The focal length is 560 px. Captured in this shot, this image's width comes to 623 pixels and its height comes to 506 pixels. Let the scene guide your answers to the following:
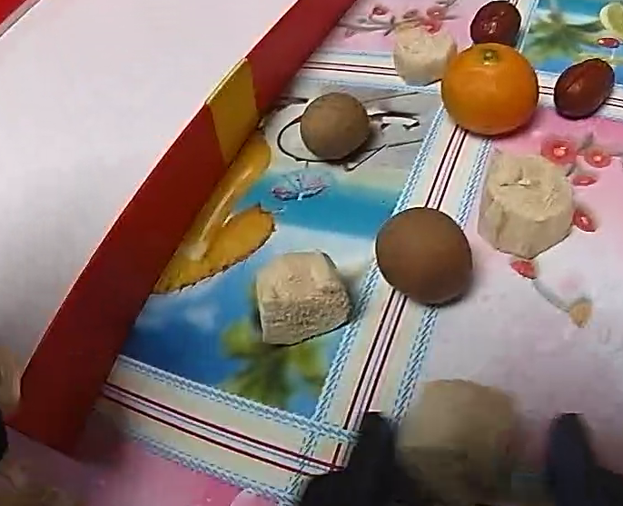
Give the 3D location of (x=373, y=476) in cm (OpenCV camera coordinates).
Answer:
(1.0, 4.1, 9.7)

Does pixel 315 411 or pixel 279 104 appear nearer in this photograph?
pixel 315 411

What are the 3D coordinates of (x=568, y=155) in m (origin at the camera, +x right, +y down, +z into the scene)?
(0.083, -0.033, 0.168)

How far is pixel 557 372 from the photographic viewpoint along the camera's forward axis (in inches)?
5.01

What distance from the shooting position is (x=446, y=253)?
0.14 metres

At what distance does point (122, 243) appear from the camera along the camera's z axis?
15.9cm

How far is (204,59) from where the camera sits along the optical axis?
24.4 cm

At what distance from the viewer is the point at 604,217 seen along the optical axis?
150mm

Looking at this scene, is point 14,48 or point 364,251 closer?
point 364,251

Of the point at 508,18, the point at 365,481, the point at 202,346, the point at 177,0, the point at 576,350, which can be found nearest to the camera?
the point at 365,481

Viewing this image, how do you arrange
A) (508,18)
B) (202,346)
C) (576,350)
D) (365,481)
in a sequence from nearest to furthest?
(365,481), (576,350), (202,346), (508,18)

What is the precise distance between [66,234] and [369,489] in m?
0.16

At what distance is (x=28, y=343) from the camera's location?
176mm

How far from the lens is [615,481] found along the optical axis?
0.276ft

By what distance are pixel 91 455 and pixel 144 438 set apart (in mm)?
20

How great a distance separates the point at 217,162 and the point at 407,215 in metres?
0.08

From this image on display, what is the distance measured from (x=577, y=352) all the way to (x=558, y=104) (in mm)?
92

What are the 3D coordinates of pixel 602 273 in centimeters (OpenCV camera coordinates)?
(8.0, 0.5, 14.0)

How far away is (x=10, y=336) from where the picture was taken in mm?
180

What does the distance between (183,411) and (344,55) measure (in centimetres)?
15.8

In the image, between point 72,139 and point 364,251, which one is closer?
point 364,251

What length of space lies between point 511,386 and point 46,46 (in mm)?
317

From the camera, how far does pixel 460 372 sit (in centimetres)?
13.5
